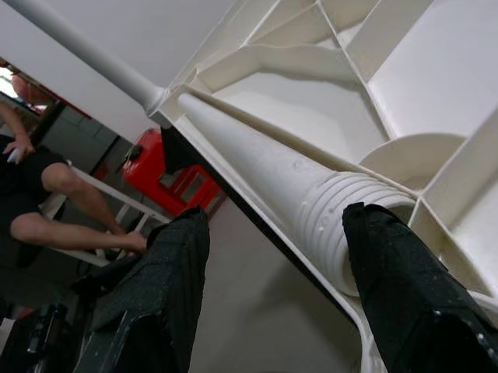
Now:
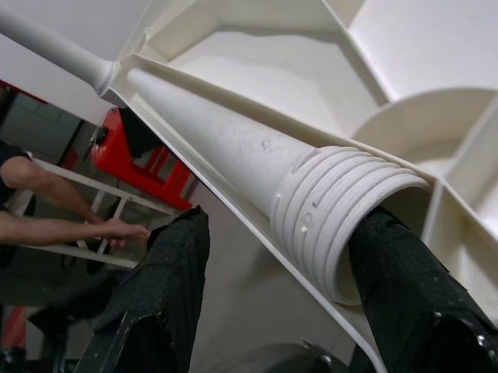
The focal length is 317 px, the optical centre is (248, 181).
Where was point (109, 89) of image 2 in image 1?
[157, 111]
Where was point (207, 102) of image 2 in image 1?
[245, 127]
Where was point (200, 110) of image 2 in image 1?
[239, 133]
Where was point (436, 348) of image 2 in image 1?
on the gripper
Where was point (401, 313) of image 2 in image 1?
on the gripper
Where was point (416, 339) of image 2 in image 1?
on the gripper
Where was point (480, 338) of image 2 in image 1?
on the gripper
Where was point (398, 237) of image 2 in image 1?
on the gripper
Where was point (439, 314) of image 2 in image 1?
on the gripper
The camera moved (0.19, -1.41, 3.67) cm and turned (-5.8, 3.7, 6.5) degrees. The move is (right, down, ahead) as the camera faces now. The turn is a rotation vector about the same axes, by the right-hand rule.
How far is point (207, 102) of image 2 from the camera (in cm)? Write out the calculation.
Same point in image 1: (245, 127)
Lens distortion: small
Corrected for the turn = (245, 127) rotated by (5.8, -3.7, -6.5) degrees = (216, 95)
Disparity in x = 216 − 207 = 9 px, too small to triangulate
Estimated depth ≈ 18.3 cm
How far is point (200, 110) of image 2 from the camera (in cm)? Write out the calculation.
Same point in image 1: (239, 133)
Lens distortion: small
Corrected for the turn = (239, 133) rotated by (5.8, -3.7, -6.5) degrees = (211, 102)
Disparity in x = 211 − 200 = 11 px
Pixels from centre = 211 − 248 = -37 px
Depth = (focal length × move right − pixels from centre × move ahead) / disparity = (317 × 0.19 − (-37) × 3.67) / 11 = (60.23 − (-135.79)) / 11 = 196.02 / 11 = 17.8 cm
